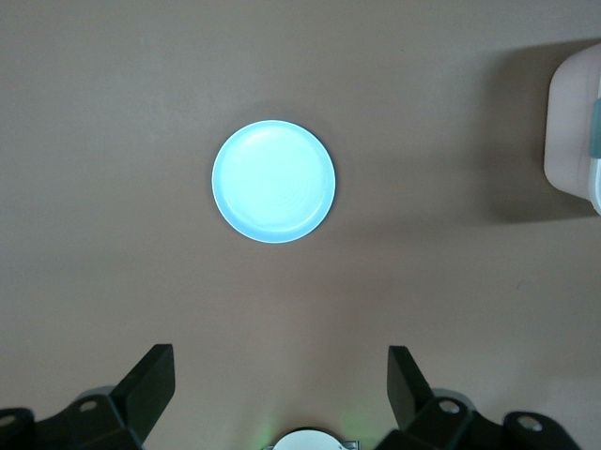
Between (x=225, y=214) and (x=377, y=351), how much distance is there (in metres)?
0.35

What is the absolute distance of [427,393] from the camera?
11.7 cm

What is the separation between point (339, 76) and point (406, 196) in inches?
8.11

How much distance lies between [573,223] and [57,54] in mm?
823

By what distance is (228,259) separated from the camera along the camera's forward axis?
600mm

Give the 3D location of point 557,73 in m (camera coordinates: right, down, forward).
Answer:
(0.351, -0.215, 0.499)

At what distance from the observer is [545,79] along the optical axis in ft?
1.70

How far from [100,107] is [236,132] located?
208 millimetres

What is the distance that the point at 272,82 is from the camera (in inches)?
20.72

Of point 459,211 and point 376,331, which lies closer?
point 459,211

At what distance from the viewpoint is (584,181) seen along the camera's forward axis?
0.44 metres

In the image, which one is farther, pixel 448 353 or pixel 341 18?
pixel 448 353

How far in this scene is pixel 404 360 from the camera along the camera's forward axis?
0.441 ft

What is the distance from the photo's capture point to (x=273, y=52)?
0.52 m

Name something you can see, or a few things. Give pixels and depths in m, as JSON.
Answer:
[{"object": "light blue plate", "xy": [273, 181], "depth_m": 0.560}]

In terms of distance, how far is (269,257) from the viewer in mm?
598

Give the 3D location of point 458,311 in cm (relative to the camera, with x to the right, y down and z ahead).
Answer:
(26.5, 14.1, 61.9)

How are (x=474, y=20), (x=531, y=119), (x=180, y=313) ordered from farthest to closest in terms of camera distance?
(x=180, y=313), (x=531, y=119), (x=474, y=20)
